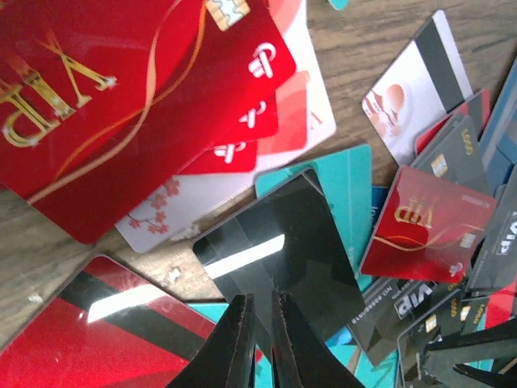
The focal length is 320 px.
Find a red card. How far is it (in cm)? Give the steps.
Pixel: (430, 228)
Edges: (410, 278), (448, 182)
Size in pixels = √((448 - 410)² + (278 - 182)²) = 103 px
Actual size ≈ 5.3 cm
Distance from the camera = focal length × actual size / size in pixels = 320 × 5.3 / 103 = 16.5 cm
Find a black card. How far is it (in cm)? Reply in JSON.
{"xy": [280, 244], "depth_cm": 12.5}
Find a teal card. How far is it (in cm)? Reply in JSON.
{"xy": [343, 171], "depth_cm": 12.9}
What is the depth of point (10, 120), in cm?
7.5
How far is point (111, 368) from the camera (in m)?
0.110
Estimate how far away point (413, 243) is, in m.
0.158
